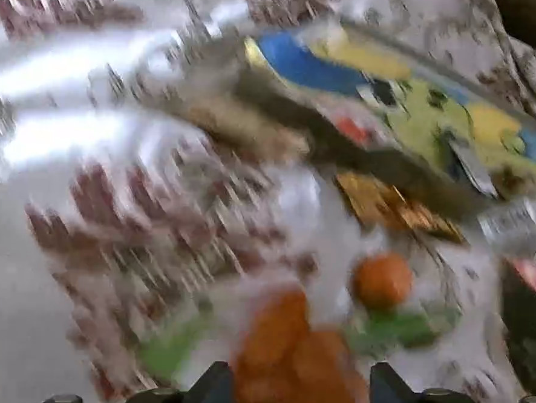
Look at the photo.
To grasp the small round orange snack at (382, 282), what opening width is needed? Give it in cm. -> 3.8 cm
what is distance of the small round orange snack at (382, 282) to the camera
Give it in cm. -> 27.0 cm
